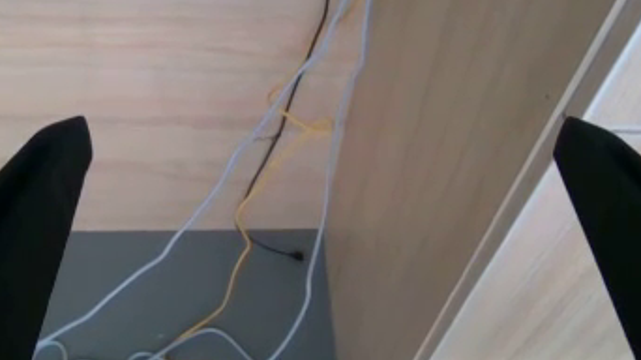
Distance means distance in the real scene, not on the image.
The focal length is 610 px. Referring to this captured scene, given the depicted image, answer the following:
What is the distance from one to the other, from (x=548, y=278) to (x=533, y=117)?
15.2 cm

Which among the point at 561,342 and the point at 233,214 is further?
the point at 233,214

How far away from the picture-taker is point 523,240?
464 millimetres

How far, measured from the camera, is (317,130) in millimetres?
1023

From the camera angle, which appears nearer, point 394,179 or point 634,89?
point 634,89

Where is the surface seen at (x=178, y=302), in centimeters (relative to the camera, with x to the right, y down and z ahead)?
(-25.3, 22.2, 112.0)

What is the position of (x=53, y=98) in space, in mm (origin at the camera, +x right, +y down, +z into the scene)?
(-410, -124, 940)

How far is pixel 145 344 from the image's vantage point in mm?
1071

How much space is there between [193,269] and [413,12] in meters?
0.688

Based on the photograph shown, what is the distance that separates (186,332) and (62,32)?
542 millimetres

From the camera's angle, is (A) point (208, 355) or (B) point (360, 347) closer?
(B) point (360, 347)

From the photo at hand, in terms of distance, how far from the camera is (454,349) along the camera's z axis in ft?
2.017

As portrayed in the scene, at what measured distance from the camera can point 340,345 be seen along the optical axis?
1.074 meters

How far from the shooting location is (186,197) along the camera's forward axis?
3.765 feet

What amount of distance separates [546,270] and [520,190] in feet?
0.296

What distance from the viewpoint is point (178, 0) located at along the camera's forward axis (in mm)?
830

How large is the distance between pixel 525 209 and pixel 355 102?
0.529 meters

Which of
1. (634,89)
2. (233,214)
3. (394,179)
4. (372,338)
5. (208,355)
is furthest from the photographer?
(233,214)

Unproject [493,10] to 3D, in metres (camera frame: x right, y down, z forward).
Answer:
(0.131, -0.127, 0.477)

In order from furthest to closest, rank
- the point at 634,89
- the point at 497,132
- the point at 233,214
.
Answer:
the point at 233,214 > the point at 497,132 > the point at 634,89

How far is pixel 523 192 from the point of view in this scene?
1.435ft

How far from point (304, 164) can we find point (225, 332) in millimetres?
325

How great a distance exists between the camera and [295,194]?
1.154m
